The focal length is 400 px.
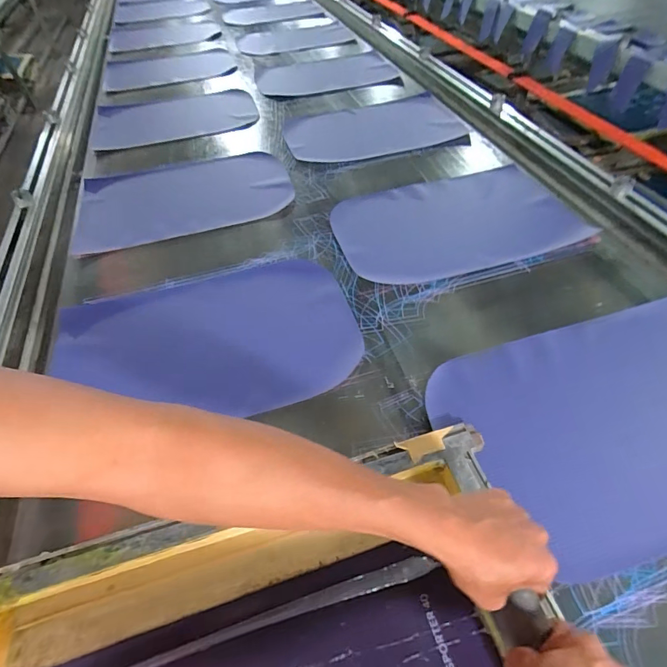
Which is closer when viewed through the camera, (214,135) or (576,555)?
(576,555)

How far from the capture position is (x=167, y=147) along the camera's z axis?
1.12m

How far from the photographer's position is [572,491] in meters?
0.52

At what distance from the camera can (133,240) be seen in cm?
85.1

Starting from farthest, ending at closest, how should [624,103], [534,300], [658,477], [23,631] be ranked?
[624,103], [534,300], [658,477], [23,631]

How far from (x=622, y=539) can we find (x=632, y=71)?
1.71 metres

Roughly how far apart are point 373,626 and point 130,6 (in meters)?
2.24

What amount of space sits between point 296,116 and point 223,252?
0.69 metres

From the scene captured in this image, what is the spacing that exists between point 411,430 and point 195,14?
2082mm

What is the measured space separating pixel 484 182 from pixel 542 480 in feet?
2.42

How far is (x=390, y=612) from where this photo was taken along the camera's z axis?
445 millimetres

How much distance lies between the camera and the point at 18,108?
2.16 metres

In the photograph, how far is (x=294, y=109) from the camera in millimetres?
1279

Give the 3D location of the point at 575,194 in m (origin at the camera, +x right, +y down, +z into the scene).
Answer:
(0.551, -0.317, 0.921)

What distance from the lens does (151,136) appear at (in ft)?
3.79

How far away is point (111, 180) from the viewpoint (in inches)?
37.73

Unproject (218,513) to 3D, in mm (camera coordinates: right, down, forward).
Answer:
(-84, 132, 295)

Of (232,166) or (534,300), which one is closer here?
(534,300)

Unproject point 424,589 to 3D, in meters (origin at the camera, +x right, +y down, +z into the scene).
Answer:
(0.103, 0.287, 0.455)

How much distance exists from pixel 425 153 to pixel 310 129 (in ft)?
1.15

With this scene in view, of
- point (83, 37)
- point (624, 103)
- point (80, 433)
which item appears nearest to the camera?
point (80, 433)

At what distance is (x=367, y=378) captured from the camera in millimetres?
640

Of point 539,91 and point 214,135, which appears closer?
point 214,135
